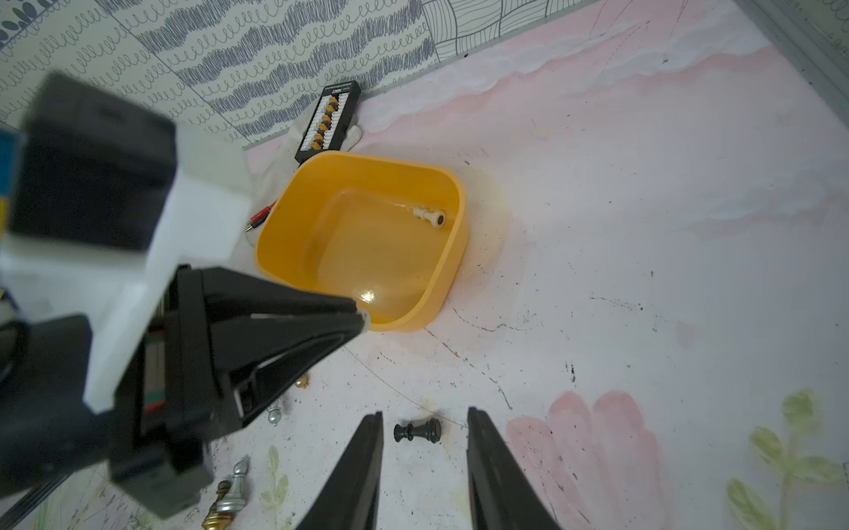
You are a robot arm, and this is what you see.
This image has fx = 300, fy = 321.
Hey, is the orange storage box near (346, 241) within 0.1 meters of your fingertips right now? No.
